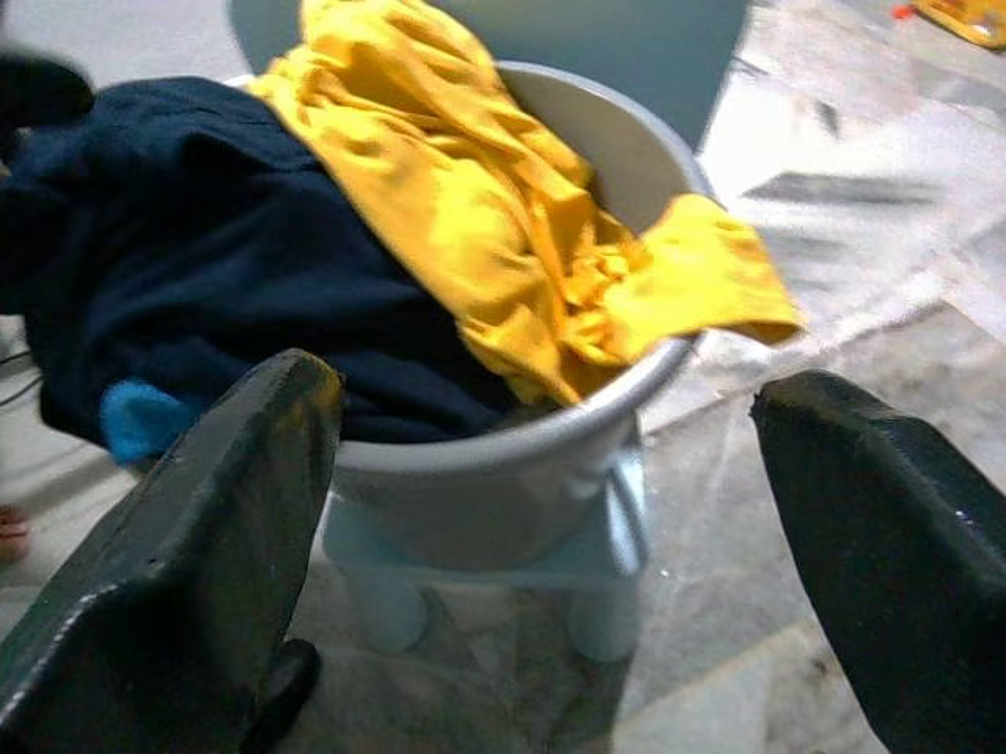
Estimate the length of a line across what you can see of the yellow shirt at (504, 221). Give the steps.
Physical size ≈ 26.4 cm
Endpoints: (276, 61), (667, 336)
Apparent size = √((667 - 276)² + (336 - 61)²) = 478 px
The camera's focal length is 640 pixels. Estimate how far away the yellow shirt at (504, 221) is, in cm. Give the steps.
Distance from the camera = focal length · physical size / apparent size = 640 · 26.4 / 478 = 35.3 cm
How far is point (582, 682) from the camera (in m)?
0.748
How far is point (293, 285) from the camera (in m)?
0.285
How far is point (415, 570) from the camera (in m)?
0.565
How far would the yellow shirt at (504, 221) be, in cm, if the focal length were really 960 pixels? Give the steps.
Distance from the camera = focal length · physical size / apparent size = 960 · 26.4 / 478 = 53.0 cm
